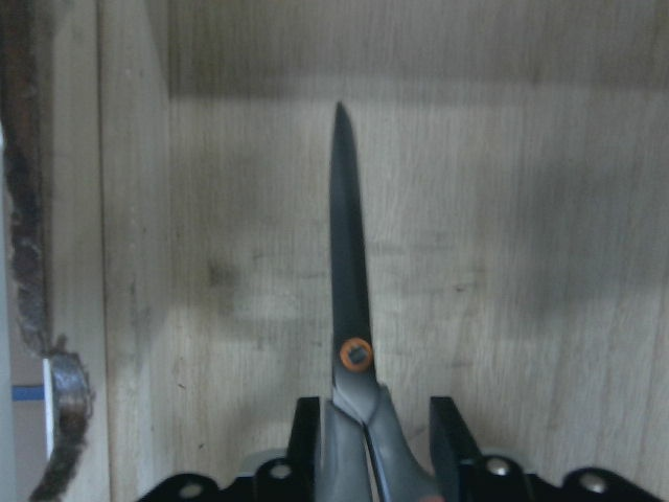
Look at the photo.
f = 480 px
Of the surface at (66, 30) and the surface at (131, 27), the surface at (131, 27) is lower.
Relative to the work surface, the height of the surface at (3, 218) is 7 cm.
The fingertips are 4 cm off the work surface.
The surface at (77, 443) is 5 cm above the work surface.
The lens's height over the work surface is 19 cm.
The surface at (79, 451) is 5 cm above the work surface.
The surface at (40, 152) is 7 cm above the work surface.
